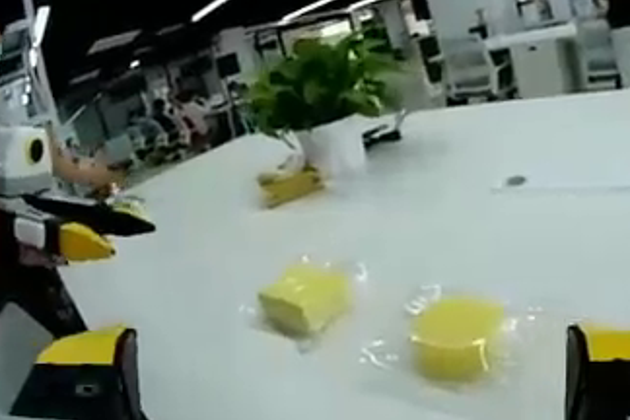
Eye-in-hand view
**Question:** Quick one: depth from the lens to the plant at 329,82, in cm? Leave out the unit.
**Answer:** 89.2

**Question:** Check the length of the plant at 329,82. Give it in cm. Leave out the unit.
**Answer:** 35.5

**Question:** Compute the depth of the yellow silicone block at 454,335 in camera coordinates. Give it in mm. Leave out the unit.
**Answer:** 307

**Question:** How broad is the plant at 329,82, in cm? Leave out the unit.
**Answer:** 18.6

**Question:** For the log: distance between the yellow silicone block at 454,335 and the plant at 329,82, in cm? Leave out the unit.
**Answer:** 67.2

